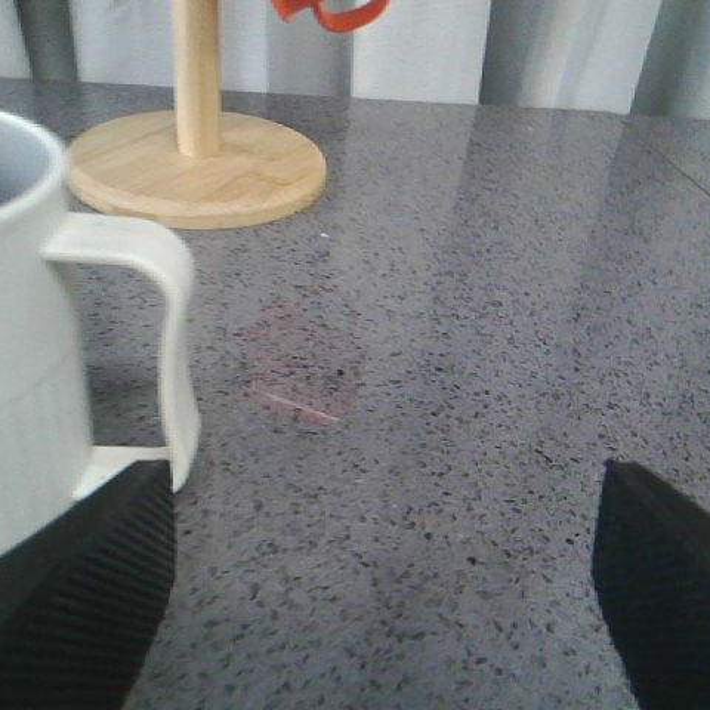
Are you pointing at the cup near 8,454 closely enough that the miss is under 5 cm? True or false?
false
